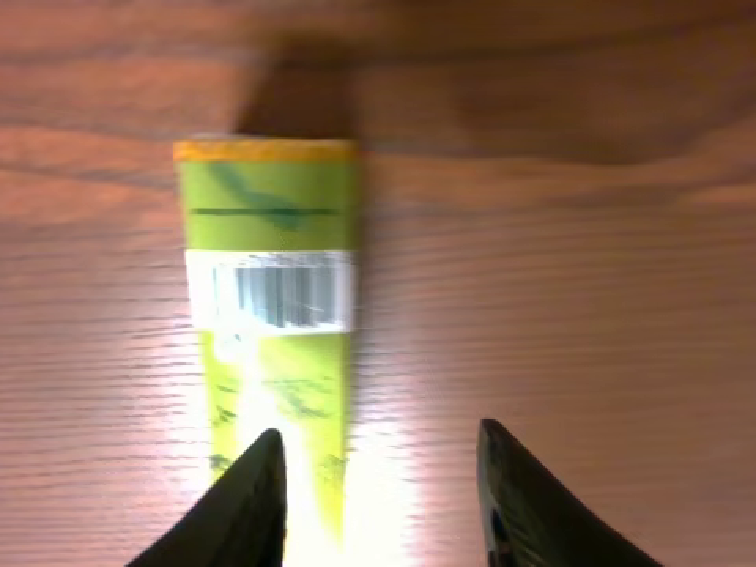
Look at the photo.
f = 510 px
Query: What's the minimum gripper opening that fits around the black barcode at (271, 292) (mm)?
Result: 19 mm
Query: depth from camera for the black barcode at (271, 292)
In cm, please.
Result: 11.9 cm
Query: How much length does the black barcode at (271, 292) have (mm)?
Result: 38 mm
